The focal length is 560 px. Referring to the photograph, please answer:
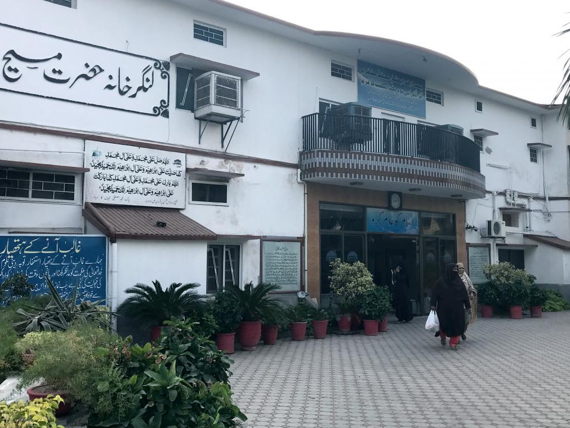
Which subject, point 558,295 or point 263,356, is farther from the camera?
point 558,295

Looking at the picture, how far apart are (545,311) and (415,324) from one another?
703cm

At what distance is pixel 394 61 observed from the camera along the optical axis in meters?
16.8

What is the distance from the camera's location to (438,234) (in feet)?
61.1

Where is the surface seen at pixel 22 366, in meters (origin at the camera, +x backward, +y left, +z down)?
(-4.61, 2.17, 1.26)

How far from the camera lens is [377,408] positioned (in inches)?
267

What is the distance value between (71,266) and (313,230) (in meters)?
6.71

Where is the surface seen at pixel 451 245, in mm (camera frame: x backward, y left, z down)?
(-19092, -5678, 1057)

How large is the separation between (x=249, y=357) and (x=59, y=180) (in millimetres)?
4933

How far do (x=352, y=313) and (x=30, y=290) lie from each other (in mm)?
7699

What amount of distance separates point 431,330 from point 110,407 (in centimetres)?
1171

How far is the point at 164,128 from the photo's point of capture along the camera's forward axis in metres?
12.2

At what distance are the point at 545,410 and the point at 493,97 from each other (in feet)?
55.2

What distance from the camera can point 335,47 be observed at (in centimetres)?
1559

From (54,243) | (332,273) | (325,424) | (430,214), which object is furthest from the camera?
(430,214)

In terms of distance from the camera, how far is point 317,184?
15.0m

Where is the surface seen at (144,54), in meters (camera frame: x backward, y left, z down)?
(-12.05, 3.03, -3.43)

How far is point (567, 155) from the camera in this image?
23559 mm

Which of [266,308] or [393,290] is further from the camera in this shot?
[393,290]

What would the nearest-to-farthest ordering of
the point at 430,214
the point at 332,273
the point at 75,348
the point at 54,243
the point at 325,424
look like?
the point at 75,348
the point at 325,424
the point at 54,243
the point at 332,273
the point at 430,214

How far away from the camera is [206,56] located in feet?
42.9

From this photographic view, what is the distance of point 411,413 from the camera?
6536 mm

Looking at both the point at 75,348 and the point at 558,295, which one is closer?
the point at 75,348
